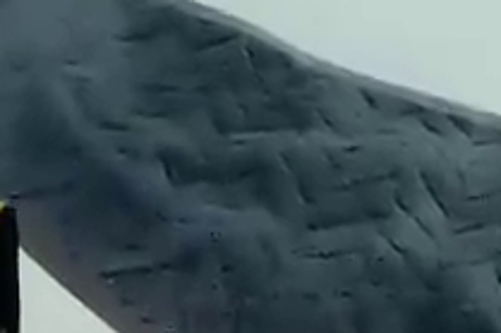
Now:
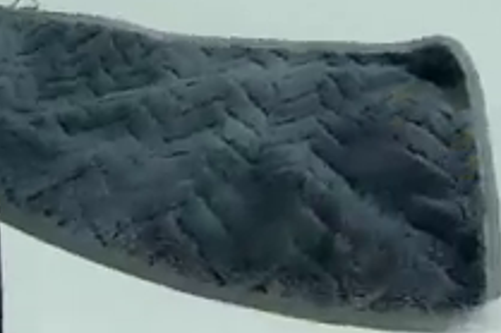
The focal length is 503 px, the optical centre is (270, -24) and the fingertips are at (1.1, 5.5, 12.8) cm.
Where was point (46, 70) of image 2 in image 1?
[152, 72]
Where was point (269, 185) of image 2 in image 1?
[447, 327]
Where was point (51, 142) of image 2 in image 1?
[145, 189]
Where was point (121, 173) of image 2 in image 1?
[246, 271]
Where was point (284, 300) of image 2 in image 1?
out of view
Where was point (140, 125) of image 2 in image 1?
[278, 196]
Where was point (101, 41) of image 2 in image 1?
[233, 51]
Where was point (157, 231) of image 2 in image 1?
out of view
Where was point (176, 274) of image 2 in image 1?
out of view
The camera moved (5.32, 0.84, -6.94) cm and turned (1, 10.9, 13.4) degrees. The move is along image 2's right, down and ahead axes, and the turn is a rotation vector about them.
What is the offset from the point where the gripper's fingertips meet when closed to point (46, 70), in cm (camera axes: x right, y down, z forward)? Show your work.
Same point in image 1: (152, 72)
Lens distortion: too large to triangulate
Estimated depth ≈ 28.5 cm
Right of the camera ≈ -13.8 cm
Down from the camera ≈ 5.8 cm
Offset = (right, down, depth) − fingertips = (-13.8, 5.8, 28.5) − (1.1, 5.5, 12.8) = (-14.9, 0.3, 15.7) cm
Between the fingers? no
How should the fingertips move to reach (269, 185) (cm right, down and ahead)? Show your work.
Same point in image 1: (447, 327)
Lens distortion: too large to triangulate
Estimated depth ≈ 19.3 cm
Right of the camera ≈ 0.0 cm
Down from the camera ≈ 8.5 cm
Offset = (right, down, depth) − fingertips = (0.0, 8.5, 19.3) − (1.1, 5.5, 12.8) = (-1.1, 3.0, 6.5) cm
Between the fingers? no
